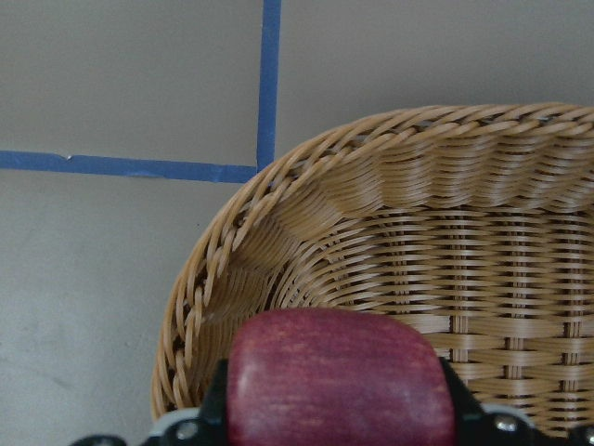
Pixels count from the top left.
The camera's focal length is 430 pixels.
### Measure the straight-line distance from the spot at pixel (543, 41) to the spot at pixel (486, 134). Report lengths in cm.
Approximately 10.8 cm

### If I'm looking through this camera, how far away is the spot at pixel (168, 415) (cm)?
Approximately 11.6 cm

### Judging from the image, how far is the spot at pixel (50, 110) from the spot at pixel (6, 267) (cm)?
Approximately 9.0 cm

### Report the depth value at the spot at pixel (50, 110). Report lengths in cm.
Approximately 23.4 cm

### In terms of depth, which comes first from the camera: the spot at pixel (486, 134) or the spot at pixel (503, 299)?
The spot at pixel (486, 134)

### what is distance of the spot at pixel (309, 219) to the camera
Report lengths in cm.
Approximately 21.0 cm

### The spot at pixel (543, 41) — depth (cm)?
Approximately 24.7 cm

